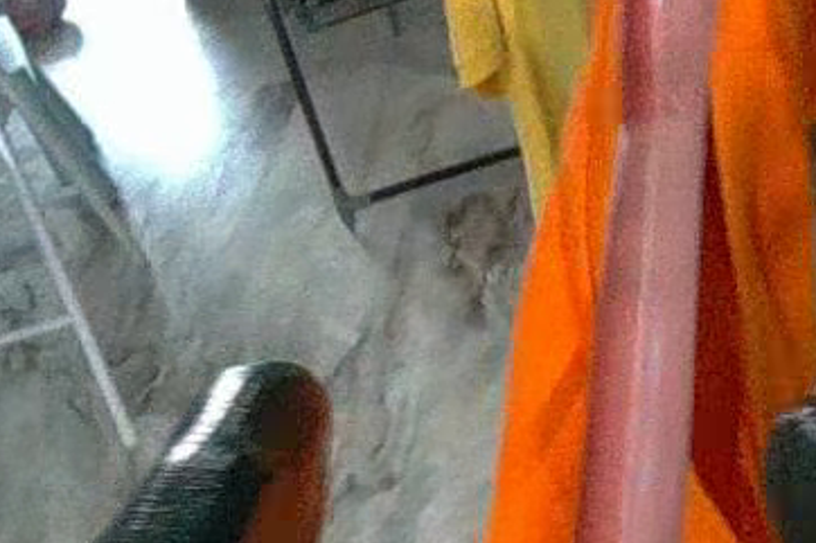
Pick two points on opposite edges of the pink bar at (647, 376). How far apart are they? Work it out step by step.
Actual span ~ 1.1 cm
Endpoints: (593, 372), (694, 381)
Span in pixels = sqrt((694 - 593)**2 + (381 - 372)**2) = 101 px
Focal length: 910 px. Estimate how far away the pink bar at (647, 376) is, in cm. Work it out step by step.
Distance from the camera = focal length * actual span / span in pixels = 910 * 1.1 / 101 = 9.9 cm
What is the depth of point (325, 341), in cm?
130.9
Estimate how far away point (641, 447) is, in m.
0.095
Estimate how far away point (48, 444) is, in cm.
124.4
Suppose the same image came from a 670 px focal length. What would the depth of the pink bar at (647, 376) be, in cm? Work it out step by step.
Distance from the camera = focal length * actual span / span in pixels = 670 * 1.1 / 101 = 7.3 cm
